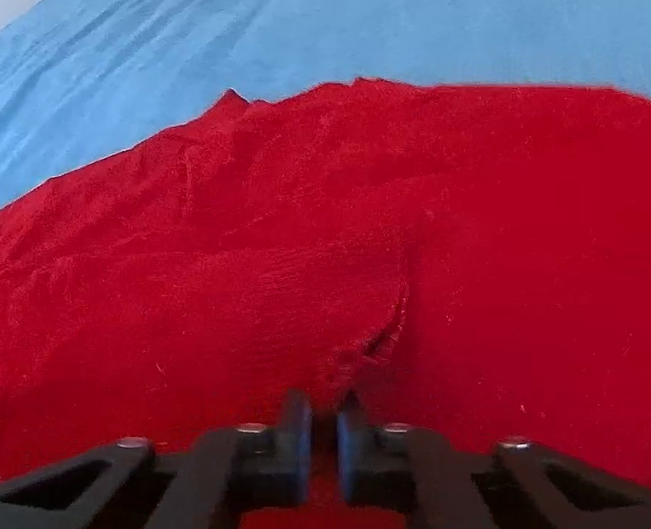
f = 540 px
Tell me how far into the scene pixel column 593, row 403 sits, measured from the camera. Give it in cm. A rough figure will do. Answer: 15 cm
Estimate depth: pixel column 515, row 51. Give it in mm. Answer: 314 mm
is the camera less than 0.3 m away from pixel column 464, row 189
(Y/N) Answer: Y
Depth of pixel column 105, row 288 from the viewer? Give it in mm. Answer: 208 mm
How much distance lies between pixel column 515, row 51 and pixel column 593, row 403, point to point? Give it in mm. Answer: 247 mm
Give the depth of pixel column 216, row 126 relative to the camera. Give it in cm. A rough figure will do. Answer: 32 cm
